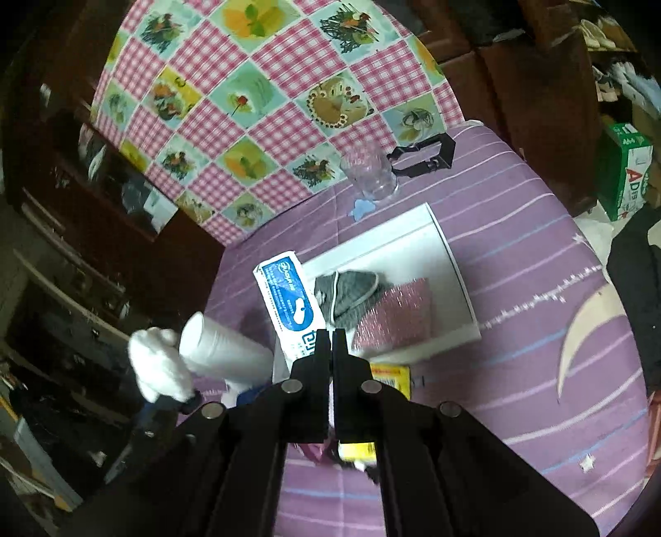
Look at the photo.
So how far away from us is pixel x=426, y=245 in this picture?
=> Around 34.1 centimetres.
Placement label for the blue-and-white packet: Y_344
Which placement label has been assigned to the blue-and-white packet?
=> The assigned placement label is Y_344.
Calculate the distance from the glittery pink pouch @ x=393, y=317 to the blue-and-white packet @ x=289, y=301.
=> Around 18.6 centimetres.
The white paper cup @ x=222, y=346 is how far from the camera?
=> Around 33.6 centimetres.
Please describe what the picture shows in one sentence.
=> A black gripper extends over a purple striped cloth holding an open white box with a grey item and a glittery pink item, surrounded by other household objects and a pink checked cloth.
In this picture, how far from the camera is the glittery pink pouch @ x=393, y=317?
=> Around 28.9 centimetres.
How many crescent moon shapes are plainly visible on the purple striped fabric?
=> One crescent moon
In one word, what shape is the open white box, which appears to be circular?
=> Rectangular
